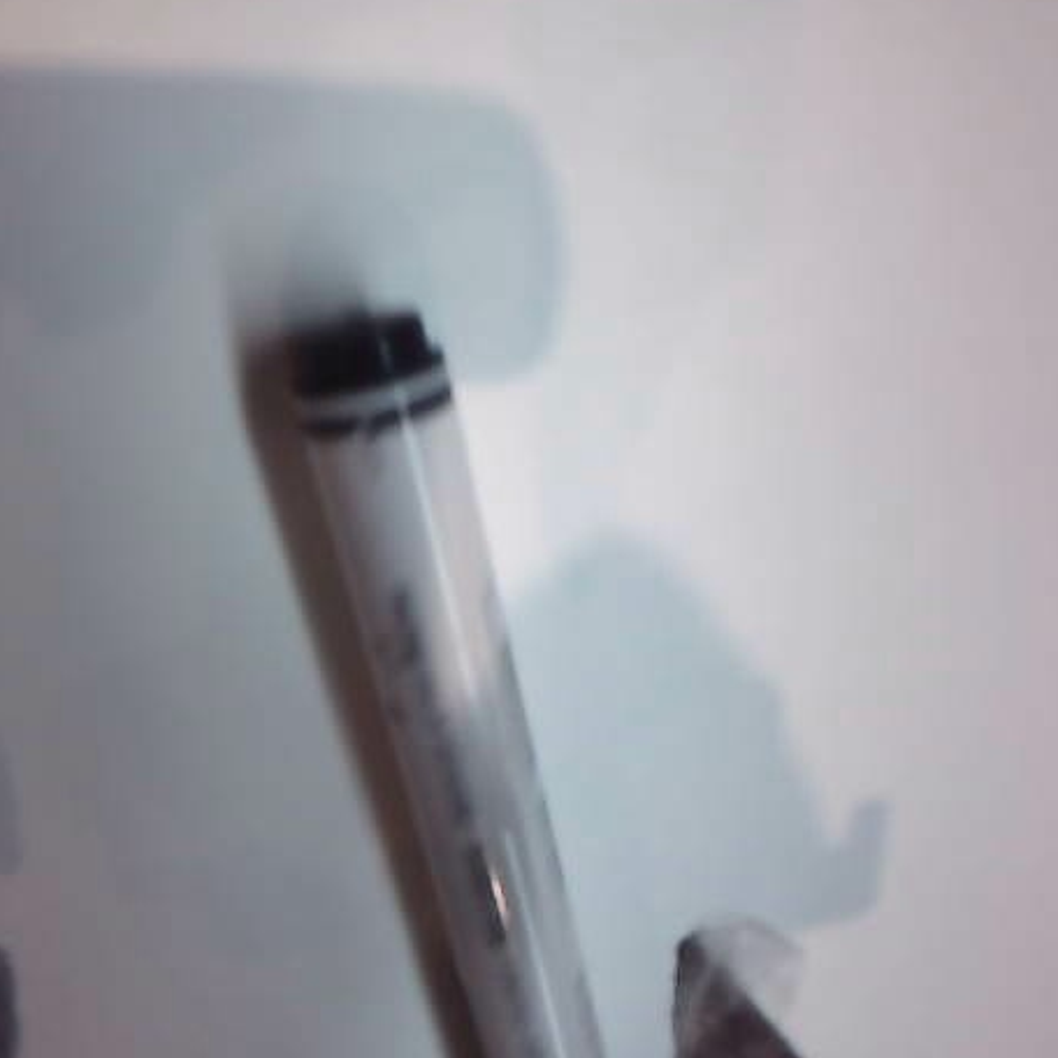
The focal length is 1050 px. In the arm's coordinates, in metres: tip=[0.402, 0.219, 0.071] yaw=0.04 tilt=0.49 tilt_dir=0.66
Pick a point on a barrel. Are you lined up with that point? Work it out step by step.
Barrel: pixel (432, 706)
Spot straight below the gripper: (272, 797)
Gap right in the image ~ 0.016 m
Gap up in the image ~ 0.013 m
Image right, in the arm's axes = (cos(yaw), sin(yaw)) = (cos(0.04), sin(0.04)) = (0.999, 0.040)
Image up, in the arm's axes = (-sin(yaw), cos(yaw)) = (-0.040, 0.999)
Move = gap right * image right + gap up * image up = 0.016 * (0.999, 0.040) + 0.013 * (-0.040, 0.999) = (0.015, 0.014) m
New position = tip + move = (0.402, 0.219) + (0.015, 0.014) = (0.417, 0.233) m
Distance to move = sqrt(0.015**2 + 0.014**2) = 0.021 m
Lined up (within 0.02 m)? 0.021 >= 0.02, so no
